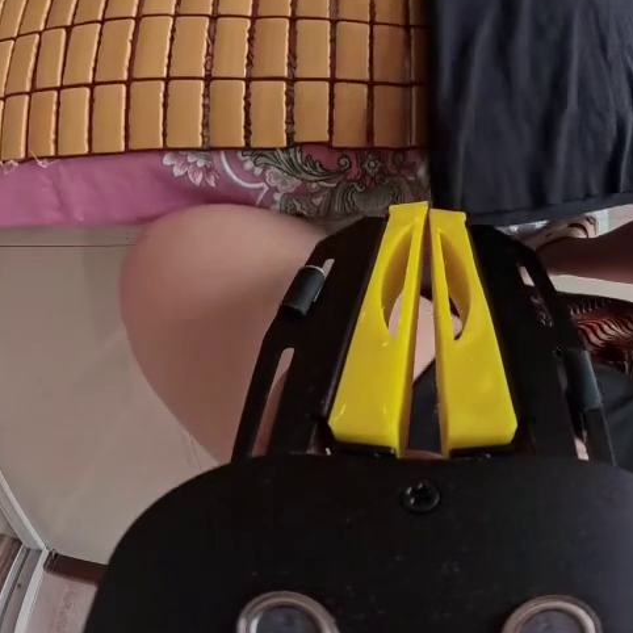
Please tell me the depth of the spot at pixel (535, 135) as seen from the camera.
It's 20.4cm away.
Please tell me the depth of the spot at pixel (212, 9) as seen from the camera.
It's 17.2cm away.
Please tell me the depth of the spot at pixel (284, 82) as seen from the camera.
It's 18.7cm away.
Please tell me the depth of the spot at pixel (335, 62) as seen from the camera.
It's 18.4cm away.
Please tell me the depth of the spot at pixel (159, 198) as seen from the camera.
It's 22.4cm away.
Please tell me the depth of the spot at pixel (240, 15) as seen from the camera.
It's 17.4cm away.
